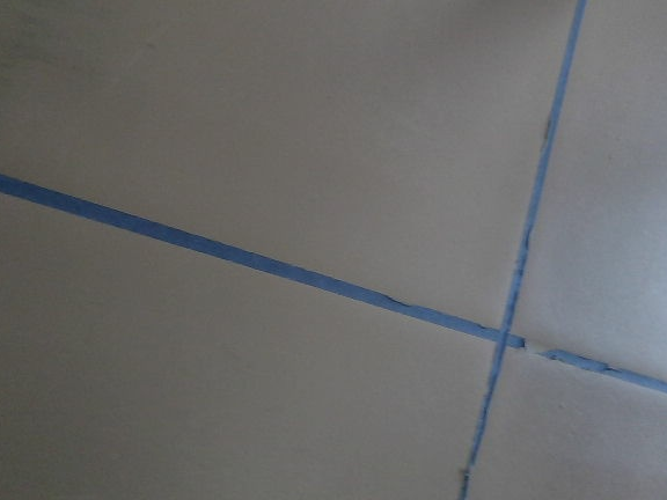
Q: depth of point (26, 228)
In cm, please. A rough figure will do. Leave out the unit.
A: 31
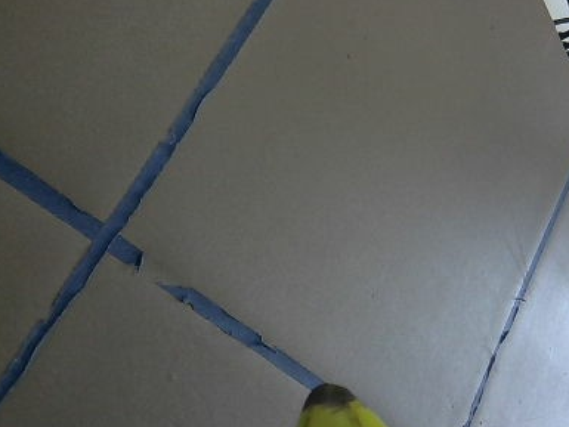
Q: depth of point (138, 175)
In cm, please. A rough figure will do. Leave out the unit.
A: 36
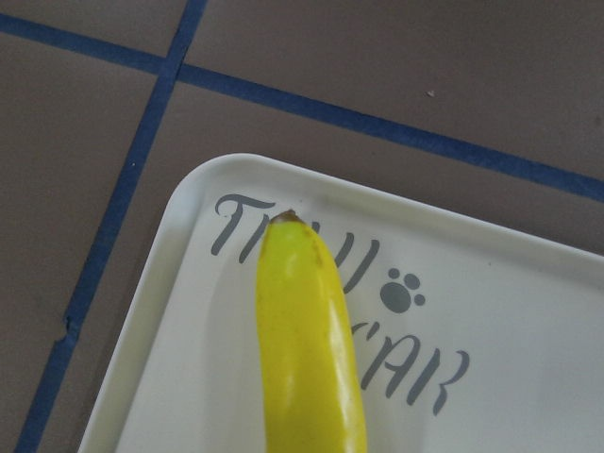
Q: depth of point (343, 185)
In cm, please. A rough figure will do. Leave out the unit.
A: 20
